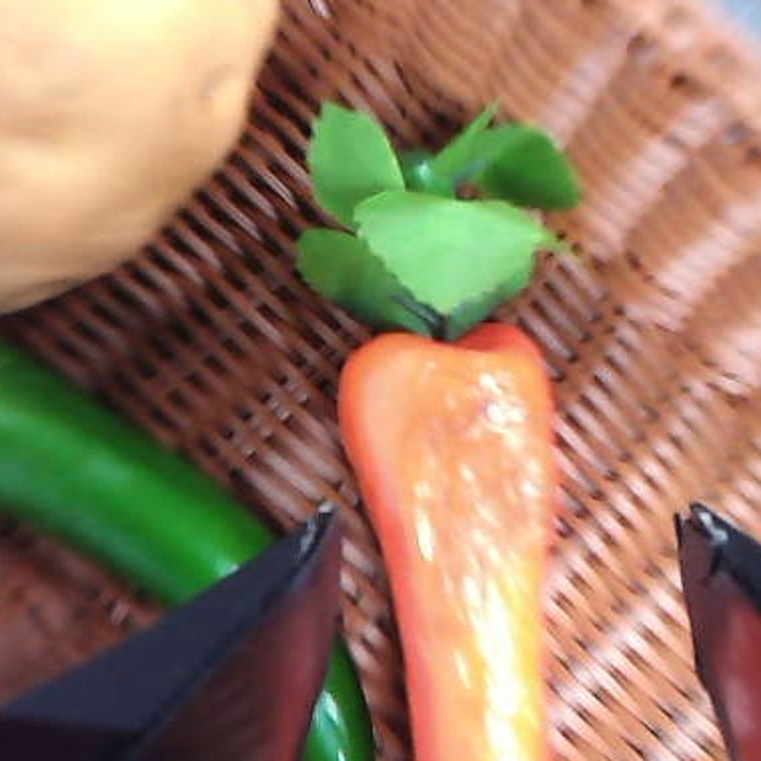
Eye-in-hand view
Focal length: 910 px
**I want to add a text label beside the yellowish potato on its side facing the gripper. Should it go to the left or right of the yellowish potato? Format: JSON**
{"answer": "right"}

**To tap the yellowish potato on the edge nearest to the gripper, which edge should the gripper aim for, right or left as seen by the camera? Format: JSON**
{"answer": "right"}

